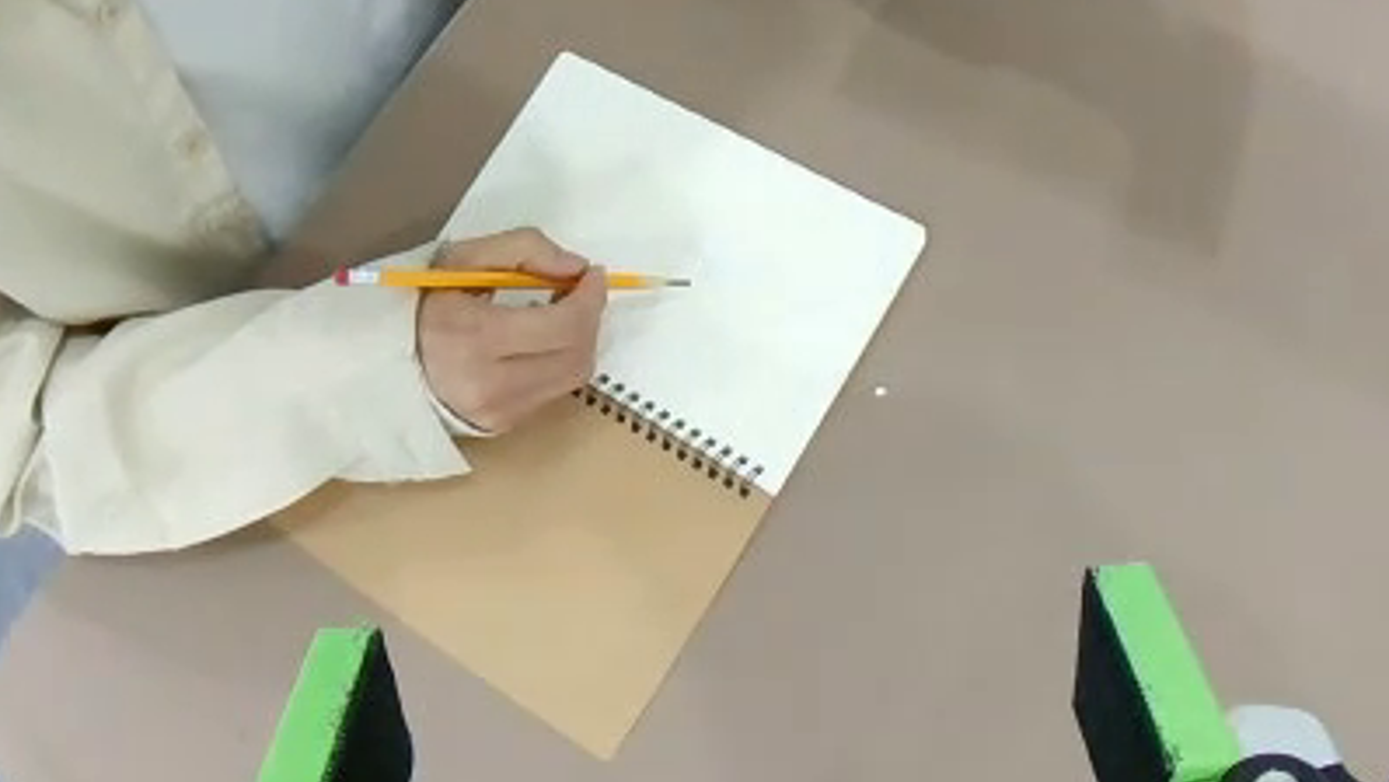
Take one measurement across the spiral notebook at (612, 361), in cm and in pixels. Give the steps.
True size ≈ 27.9 cm
Edges: (442, 646), (746, 140)
Size in the image = sqrt((746 - 442)^2 + (646 - 140)^2) = 590 px
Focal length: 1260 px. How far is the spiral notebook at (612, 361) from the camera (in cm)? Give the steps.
Distance = focal length * true size / size in the image = 1260 * 27.9 / 590 = 59.6 cm
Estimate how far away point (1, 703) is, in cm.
60.2
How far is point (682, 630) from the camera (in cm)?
54.3
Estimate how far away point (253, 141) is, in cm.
63.1
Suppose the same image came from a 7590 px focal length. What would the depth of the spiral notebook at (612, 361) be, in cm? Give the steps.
Distance = focal length * true size / size in the image = 7590 * 27.9 / 590 = 358.9 cm
